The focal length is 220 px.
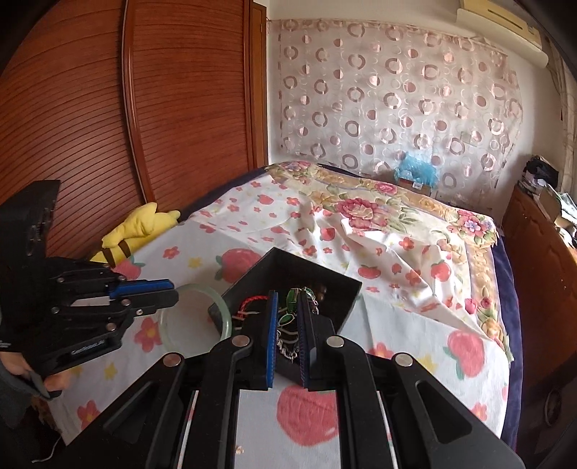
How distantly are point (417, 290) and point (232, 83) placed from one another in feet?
4.05

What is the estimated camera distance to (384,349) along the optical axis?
23.4 centimetres

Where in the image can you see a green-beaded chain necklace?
[290,301]

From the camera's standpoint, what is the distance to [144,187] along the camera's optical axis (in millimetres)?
742

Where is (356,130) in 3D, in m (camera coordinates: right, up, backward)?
(0.613, 0.995, -1.714)

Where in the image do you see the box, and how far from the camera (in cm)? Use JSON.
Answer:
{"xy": [335, 279], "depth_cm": 26.4}

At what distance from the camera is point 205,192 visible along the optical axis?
3.509 feet

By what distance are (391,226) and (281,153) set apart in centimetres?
165.4

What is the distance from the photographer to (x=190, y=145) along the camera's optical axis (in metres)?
0.88

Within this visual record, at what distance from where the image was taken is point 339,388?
0.06 metres

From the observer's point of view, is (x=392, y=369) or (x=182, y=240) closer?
(x=392, y=369)

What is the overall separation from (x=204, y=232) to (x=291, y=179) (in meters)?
0.88

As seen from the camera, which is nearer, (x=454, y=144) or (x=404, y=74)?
(x=404, y=74)

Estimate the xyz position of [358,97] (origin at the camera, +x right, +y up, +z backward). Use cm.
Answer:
(60.7, 124.6, -152.3)

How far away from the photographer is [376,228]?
901mm

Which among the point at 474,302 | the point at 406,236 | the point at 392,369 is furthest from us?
the point at 406,236

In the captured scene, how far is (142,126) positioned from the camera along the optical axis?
631 mm

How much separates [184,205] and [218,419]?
3.510 feet

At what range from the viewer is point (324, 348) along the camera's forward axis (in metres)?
0.08
